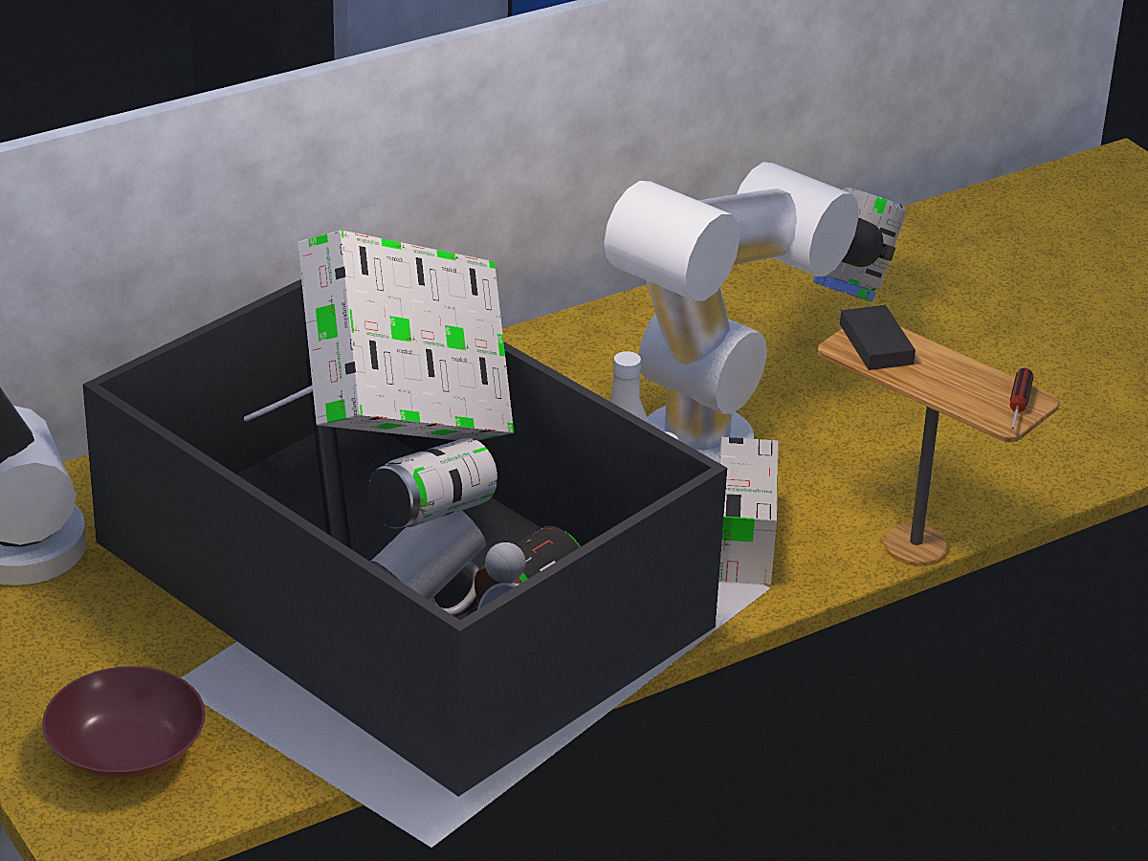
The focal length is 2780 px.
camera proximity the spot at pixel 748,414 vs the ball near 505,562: The ball near 505,562
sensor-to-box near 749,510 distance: 3.1 m
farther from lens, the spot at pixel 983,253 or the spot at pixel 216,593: The spot at pixel 983,253
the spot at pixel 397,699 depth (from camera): 2.9 m
